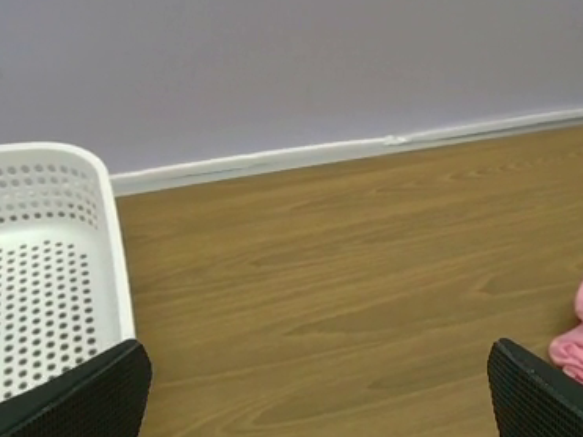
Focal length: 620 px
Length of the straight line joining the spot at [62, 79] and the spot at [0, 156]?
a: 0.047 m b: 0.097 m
b
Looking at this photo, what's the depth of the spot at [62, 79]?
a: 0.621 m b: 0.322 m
a
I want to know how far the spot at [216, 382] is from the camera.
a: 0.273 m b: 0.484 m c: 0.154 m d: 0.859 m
b
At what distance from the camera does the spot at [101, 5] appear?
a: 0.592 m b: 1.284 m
a
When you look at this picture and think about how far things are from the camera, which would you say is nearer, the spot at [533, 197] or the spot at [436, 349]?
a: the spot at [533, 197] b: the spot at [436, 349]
b
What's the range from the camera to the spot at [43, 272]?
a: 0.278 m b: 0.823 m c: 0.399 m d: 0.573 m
d
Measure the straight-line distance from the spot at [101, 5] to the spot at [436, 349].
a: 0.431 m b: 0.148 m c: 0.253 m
a
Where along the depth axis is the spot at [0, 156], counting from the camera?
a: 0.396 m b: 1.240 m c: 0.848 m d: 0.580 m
d
